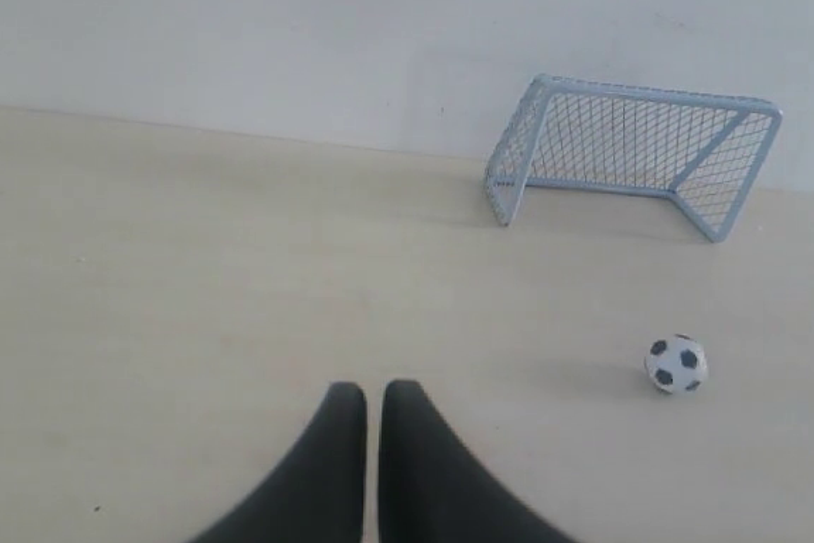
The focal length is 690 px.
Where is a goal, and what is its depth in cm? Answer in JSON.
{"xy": [632, 147], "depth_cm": 67.5}
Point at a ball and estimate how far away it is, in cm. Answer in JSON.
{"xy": [676, 364], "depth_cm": 41.5}
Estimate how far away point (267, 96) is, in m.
0.67
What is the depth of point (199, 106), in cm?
67.3
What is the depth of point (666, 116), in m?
0.66
